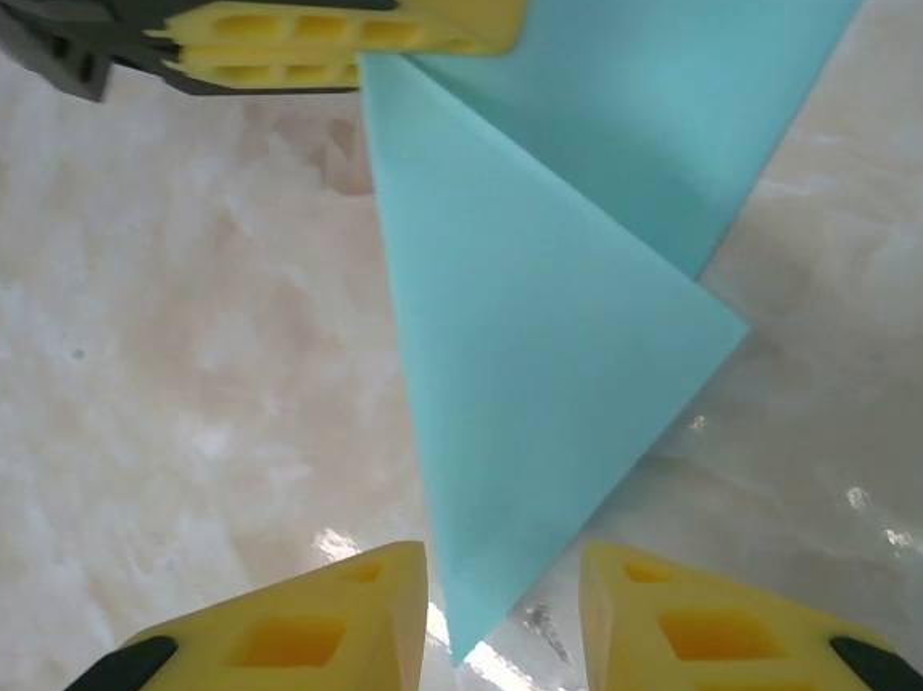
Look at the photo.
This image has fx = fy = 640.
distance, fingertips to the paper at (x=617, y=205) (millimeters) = 85
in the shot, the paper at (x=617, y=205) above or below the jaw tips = above
